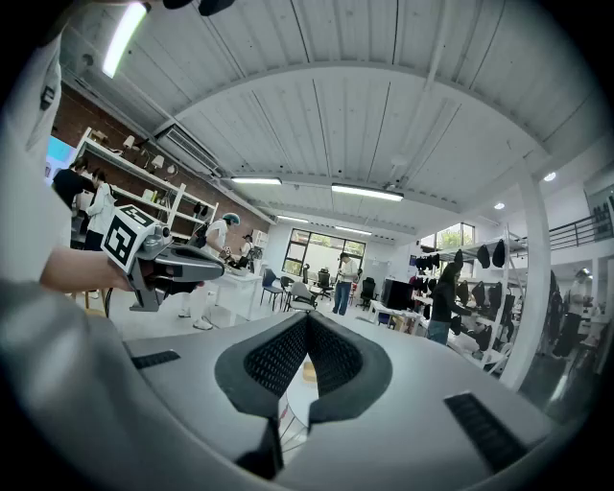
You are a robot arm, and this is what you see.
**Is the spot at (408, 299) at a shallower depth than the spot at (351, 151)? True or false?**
False.

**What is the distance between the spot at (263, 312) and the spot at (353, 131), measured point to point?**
3.43 m.

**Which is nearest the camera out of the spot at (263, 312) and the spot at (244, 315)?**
The spot at (244, 315).

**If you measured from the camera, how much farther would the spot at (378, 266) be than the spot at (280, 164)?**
2.53 m.

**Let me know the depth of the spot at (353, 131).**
1.54 m.

